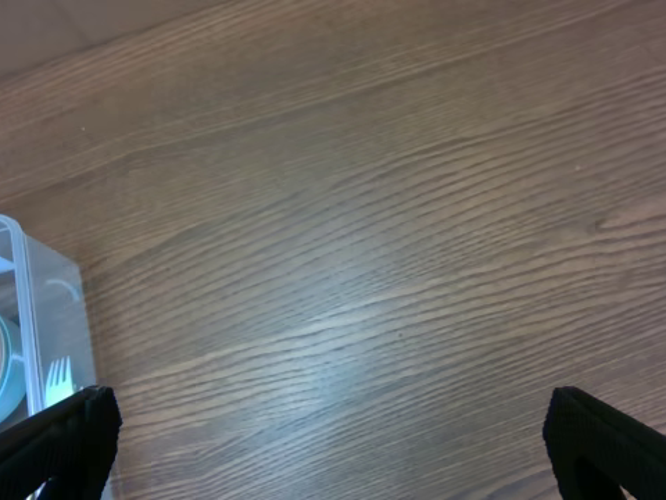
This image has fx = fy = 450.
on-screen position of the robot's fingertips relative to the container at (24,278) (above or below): Below
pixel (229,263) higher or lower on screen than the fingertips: Higher
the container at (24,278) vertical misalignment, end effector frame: Down 8.2 centimetres
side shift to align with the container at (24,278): Left 21.7 centimetres
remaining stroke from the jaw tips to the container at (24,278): 20.9 centimetres
